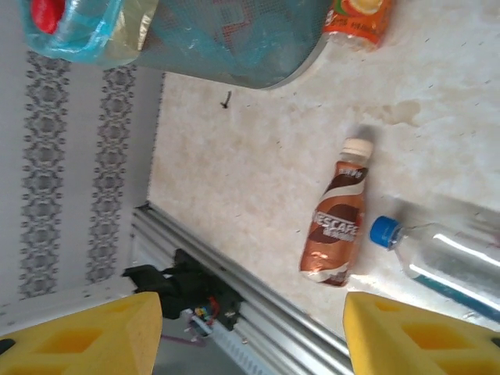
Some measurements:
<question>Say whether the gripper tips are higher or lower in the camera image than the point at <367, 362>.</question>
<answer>Higher</answer>
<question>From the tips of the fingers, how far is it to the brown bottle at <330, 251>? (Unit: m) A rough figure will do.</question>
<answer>0.25 m</answer>
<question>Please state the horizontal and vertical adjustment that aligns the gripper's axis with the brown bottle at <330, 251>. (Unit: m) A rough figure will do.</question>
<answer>0.09 m right / 0.13 m down</answer>
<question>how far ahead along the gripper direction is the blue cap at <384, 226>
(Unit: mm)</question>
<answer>189 mm</answer>
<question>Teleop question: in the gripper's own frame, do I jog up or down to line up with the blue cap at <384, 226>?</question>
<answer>Down</answer>
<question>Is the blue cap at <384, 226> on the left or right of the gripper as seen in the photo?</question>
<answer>Right</answer>
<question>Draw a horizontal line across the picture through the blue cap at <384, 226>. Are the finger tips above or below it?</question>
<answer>Below</answer>
